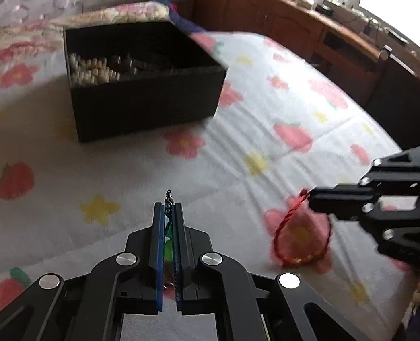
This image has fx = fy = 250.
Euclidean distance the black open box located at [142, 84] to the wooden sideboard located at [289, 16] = 1.399m.
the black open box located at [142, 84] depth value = 0.165m.
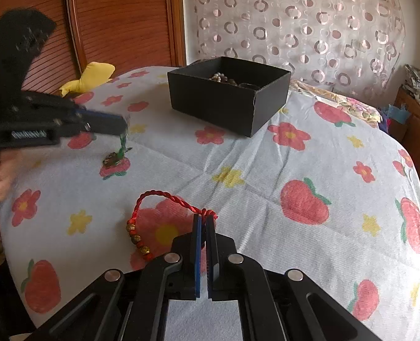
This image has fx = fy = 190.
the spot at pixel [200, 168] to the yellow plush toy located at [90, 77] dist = 0.662m.
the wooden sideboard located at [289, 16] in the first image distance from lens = 1.175m.
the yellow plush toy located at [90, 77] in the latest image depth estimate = 0.539m.
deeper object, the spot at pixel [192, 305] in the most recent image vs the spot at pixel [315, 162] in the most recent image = The spot at pixel [315, 162] in the most recent image.
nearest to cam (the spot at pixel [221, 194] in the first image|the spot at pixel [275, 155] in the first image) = The spot at pixel [221, 194] in the first image.
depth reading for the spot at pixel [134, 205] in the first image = 0.161m.
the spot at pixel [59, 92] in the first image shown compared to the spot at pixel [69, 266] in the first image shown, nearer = The spot at pixel [69, 266] in the first image shown.
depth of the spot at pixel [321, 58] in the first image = 1.164m.
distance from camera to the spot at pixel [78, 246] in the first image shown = 0.132m.
